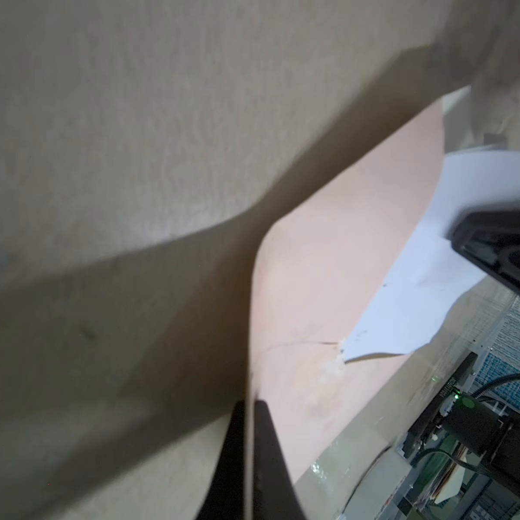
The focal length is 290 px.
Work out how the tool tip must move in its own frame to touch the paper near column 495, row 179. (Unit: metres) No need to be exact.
0.08 to the right, then 0.07 up, then 0.03 forward

